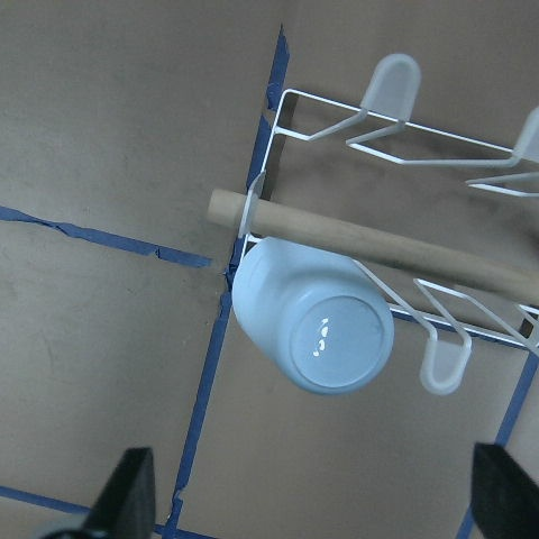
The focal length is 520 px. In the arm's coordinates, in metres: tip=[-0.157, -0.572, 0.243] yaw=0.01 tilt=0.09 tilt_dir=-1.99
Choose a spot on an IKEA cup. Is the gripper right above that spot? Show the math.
IKEA cup: pixel (308, 305)
Spot straight below the gripper: (305, 372)
Offset right in the image ≈ 0.001 m
Offset up in the image ≈ 0.030 m
Image right, in the arm's axes = (cos(yaw), sin(yaw)) = (cos(0.01), sin(0.01)) = (1.000, 0.010)
Image up, in the arm's axes = (-sin(yaw), cos(yaw)) = (-0.010, 1.000)
Move = offset right × image right + offset up × image up = 0.001 × (1.000, 0.010) + 0.030 × (-0.010, 1.000) = (0.001, 0.030) m
Target = tip + move = (-0.157, -0.572) + (0.001, 0.030) = (-0.156, -0.542) m
Length of the move = √(0.001² + 0.030²) = 0.030 m
Lined up (within 0.02 m)? 0.030 ≥ 0.02, so no
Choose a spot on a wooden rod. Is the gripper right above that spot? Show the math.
Wooden rod: pixel (520, 285)
Spot straight below the gripper: (305, 372)
Offset right in the image ≈ 0.085 m
Offset up in the image ≈ 0.042 m
Image right, in the arm's axes = (cos(yaw), sin(yaw)) = (cos(0.01), sin(0.01)) = (1.000, 0.010)
Image up, in the arm's axes = (-sin(yaw), cos(yaw)) = (-0.010, 1.000)
Move = offset right × image right + offset up × image up = 0.085 × (1.000, 0.010) + 0.042 × (-0.010, 1.000) = (0.085, 0.043) m
Target = tip + move = (-0.157, -0.572) + (0.085, 0.043) = (-0.072, -0.529) m
Length of the move = √(0.085² + 0.043²) = 0.095 m
Lined up (within 0.02 m)? 0.095 ≥ 0.02, so no
